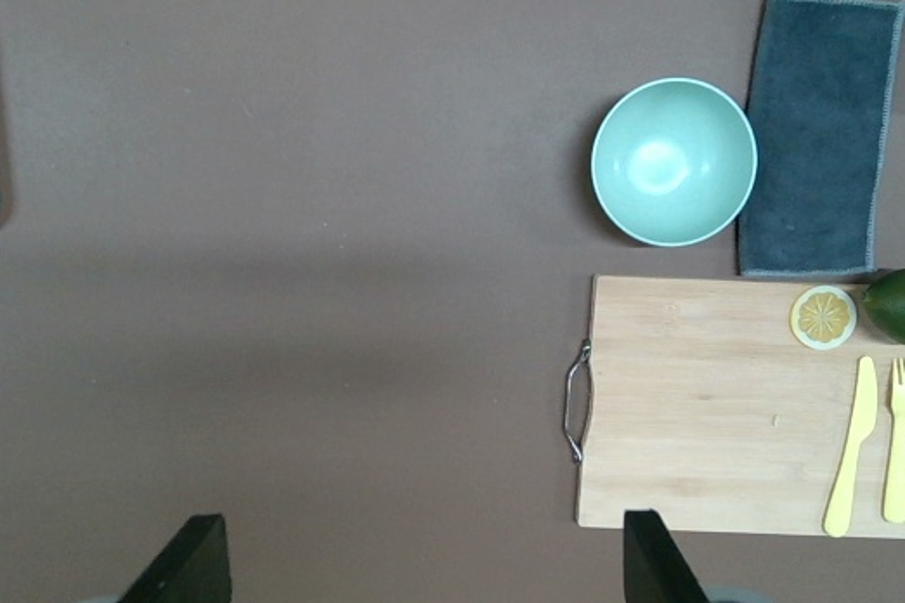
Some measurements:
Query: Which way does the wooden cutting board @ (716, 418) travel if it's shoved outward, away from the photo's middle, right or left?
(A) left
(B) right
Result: B
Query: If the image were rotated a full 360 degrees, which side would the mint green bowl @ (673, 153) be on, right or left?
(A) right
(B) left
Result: A
